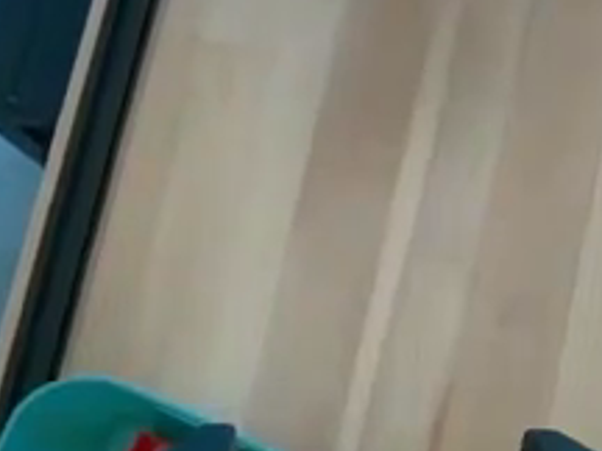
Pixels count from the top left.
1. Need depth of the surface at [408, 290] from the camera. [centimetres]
44.7 centimetres
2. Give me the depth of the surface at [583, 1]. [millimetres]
475 millimetres
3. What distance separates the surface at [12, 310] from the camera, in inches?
18.5 inches
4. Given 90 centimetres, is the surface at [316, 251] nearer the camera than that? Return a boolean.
true
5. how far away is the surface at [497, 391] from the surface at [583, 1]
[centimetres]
20.6 centimetres
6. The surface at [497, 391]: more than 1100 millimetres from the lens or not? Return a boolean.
false
